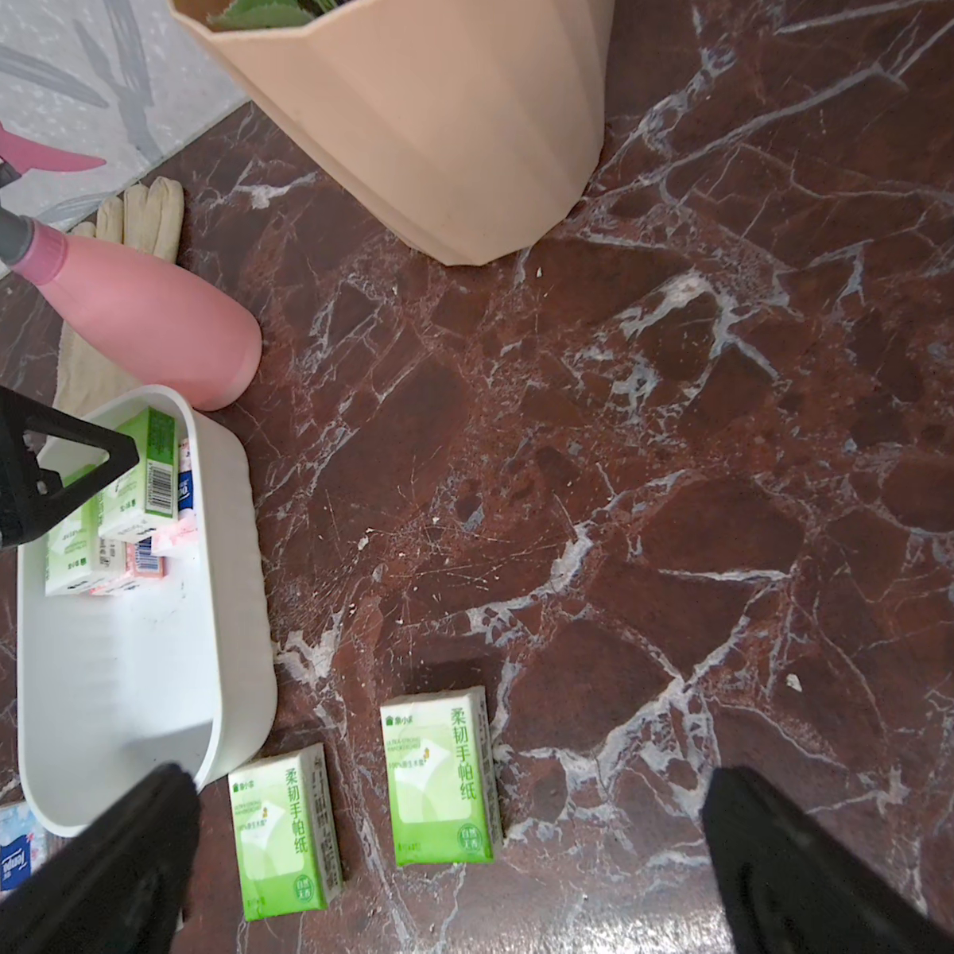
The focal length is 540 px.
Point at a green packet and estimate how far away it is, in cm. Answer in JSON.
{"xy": [444, 796], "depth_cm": 27.2}
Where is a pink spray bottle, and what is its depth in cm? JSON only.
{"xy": [152, 316], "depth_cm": 34.3}
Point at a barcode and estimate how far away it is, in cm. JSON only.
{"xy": [162, 478], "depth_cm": 35.9}
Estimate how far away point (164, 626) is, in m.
0.393
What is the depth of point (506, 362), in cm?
33.8
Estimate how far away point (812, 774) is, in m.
0.243
